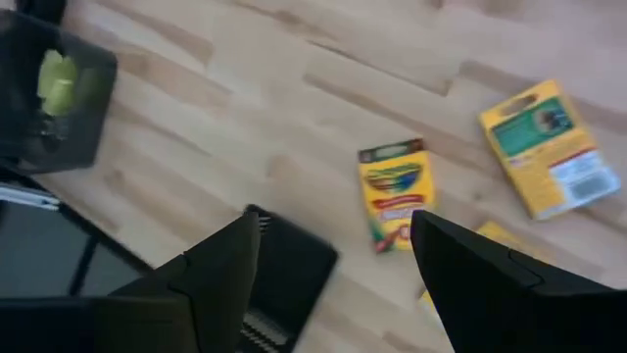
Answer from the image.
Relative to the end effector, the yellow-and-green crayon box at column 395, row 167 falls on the right.
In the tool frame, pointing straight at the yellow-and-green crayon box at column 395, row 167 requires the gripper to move down.
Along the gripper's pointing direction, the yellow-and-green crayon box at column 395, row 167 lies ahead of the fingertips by 22 centimetres.
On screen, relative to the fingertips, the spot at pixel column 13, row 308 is lower.
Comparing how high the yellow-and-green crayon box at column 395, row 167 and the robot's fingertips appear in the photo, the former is higher.
